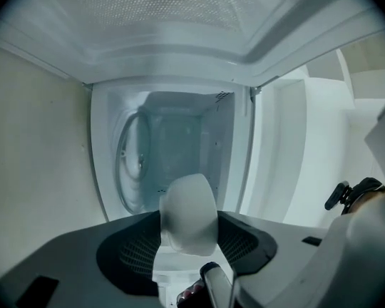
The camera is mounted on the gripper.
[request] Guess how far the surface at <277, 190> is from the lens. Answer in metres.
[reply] I'd say 0.504 m.
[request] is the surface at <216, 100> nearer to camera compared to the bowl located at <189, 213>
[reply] No.
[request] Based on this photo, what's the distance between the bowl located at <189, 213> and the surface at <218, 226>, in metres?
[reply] The distance is about 0.034 m.
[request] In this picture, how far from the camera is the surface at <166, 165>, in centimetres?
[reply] 38.7 cm, roughly.
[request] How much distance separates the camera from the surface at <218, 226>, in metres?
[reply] The camera is 0.095 m from the surface at <218, 226>.
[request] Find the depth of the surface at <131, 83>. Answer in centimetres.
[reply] About 11.2 cm.
